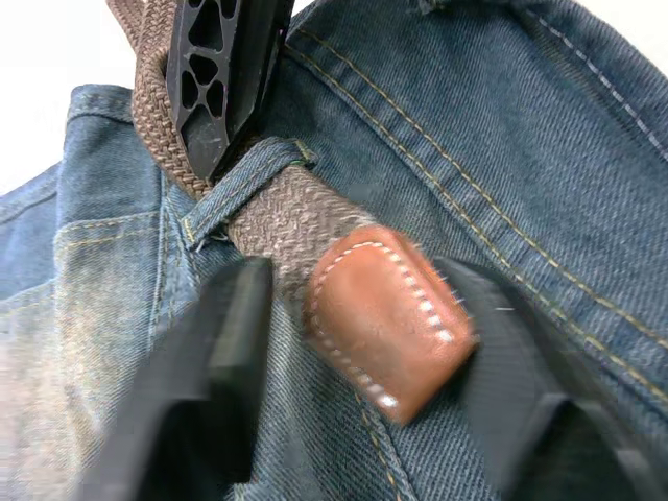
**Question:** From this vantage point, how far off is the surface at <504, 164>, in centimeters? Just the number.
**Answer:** 10.3

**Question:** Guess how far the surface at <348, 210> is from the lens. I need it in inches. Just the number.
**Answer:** 3.8

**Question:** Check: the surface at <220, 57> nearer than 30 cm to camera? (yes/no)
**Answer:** Yes

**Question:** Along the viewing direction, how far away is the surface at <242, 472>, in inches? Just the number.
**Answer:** 2.6

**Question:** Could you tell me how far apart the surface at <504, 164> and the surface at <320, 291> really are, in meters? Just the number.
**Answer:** 0.057

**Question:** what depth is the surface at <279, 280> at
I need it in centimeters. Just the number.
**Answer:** 9.6

